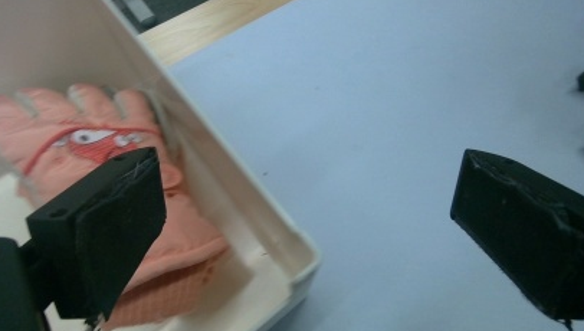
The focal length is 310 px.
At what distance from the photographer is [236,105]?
32.7 cm

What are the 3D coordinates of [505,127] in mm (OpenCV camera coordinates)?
(215, -38, 316)

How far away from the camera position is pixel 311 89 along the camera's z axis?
0.336 meters

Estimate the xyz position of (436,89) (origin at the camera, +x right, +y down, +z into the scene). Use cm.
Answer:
(15.5, -8.1, 33.7)

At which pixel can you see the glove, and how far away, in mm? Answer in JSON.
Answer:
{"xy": [75, 147], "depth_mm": 190}

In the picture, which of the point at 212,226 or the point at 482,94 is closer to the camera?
the point at 212,226

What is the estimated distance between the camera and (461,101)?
0.330 meters

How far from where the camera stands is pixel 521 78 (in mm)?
346

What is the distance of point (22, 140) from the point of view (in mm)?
186

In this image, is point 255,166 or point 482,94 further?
point 482,94

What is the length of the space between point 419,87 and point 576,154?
0.521ft

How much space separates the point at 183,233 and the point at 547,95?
38.6 centimetres

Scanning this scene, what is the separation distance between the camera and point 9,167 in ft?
0.594

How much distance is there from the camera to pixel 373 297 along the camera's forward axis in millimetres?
243

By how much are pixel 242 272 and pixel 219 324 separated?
0.040m

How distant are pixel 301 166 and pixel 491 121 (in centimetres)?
20.0

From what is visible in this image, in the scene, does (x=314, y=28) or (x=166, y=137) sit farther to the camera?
(x=314, y=28)

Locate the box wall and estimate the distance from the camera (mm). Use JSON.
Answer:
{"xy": [227, 190], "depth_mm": 270}

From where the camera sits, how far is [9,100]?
21.1 cm
